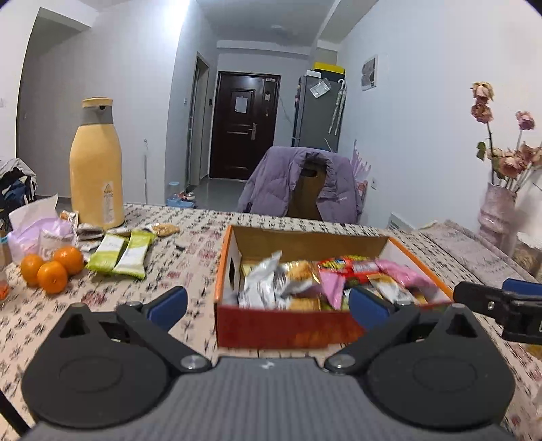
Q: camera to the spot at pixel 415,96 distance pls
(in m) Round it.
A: Around 1.3 m
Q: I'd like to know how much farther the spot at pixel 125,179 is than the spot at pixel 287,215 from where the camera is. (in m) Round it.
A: Around 1.3 m
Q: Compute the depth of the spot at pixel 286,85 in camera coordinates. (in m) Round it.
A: Around 4.2 m
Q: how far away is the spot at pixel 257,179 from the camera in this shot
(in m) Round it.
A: Around 1.3 m
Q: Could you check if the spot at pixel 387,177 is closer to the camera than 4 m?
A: Yep
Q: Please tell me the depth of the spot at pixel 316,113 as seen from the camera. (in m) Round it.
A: Around 2.9 m
